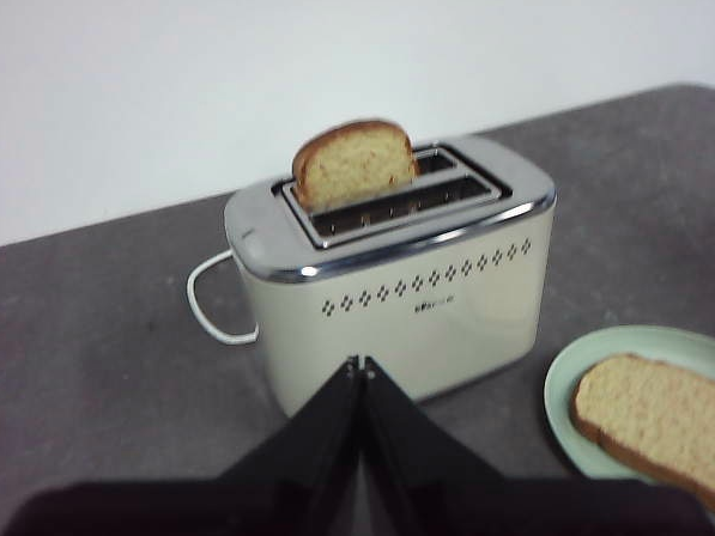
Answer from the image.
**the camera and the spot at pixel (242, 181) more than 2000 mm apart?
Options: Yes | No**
No

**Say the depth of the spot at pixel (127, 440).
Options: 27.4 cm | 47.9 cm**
47.9 cm

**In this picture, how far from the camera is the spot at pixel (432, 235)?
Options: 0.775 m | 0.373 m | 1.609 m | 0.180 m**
0.373 m

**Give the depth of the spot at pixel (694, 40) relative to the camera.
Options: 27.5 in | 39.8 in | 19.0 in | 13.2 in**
39.8 in

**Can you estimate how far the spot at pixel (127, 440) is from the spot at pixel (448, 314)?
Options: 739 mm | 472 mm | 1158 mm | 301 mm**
301 mm

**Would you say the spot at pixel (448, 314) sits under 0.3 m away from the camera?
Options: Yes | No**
No

